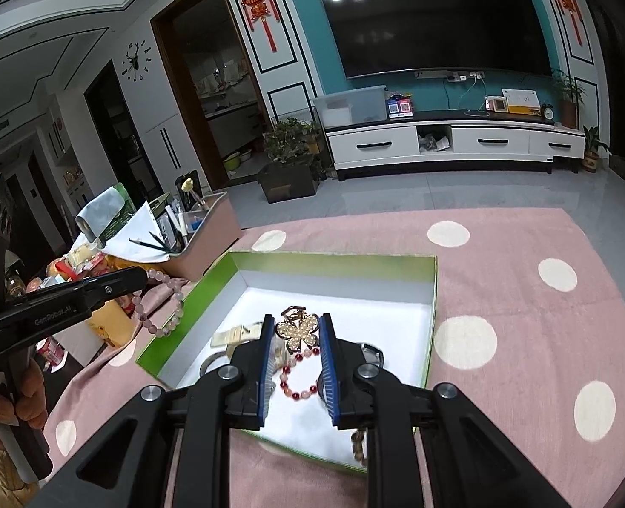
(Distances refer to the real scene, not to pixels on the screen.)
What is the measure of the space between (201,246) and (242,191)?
1967mm

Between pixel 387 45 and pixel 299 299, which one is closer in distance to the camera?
pixel 299 299

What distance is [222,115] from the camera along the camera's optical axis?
2819mm

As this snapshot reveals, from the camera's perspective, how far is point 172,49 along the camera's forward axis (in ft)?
5.75

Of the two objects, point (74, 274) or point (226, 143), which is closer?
point (74, 274)

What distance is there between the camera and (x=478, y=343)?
0.22 m

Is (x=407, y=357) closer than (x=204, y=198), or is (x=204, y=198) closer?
(x=407, y=357)

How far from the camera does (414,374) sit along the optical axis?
0.22 meters

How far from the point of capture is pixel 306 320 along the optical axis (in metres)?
0.12

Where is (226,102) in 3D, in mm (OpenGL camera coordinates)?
(-1343, 2425, -3517)

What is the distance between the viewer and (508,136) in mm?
1222

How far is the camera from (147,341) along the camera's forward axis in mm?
346

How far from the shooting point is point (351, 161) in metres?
1.71

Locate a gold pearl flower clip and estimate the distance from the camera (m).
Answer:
[298, 332], 0.117 m

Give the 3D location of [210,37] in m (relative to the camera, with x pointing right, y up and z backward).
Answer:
(-1.512, 3.374, -2.786)

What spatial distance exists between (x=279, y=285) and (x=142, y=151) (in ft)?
10.64

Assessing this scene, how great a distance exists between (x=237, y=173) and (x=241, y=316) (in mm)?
2923

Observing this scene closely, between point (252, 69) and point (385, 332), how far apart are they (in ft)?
7.20

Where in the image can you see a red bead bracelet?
(298, 379)

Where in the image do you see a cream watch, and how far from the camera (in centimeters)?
(234, 337), 24.5 centimeters
